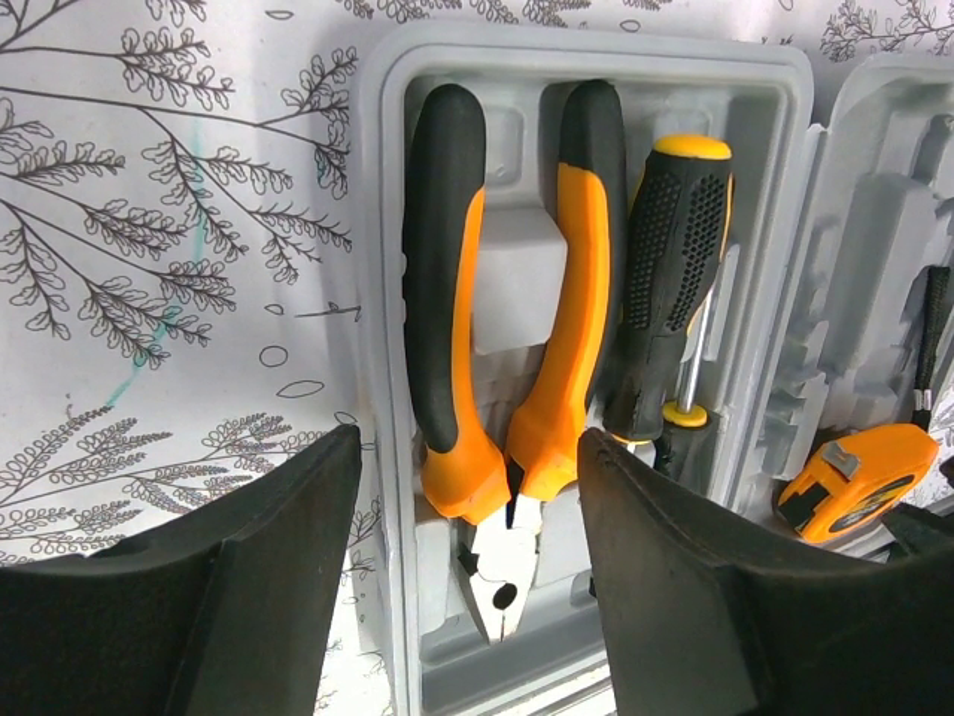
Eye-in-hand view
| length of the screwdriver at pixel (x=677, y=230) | 3.3 inches |
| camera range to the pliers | 5.9 inches |
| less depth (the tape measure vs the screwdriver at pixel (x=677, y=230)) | the screwdriver |
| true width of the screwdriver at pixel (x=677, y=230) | 0.8 inches |
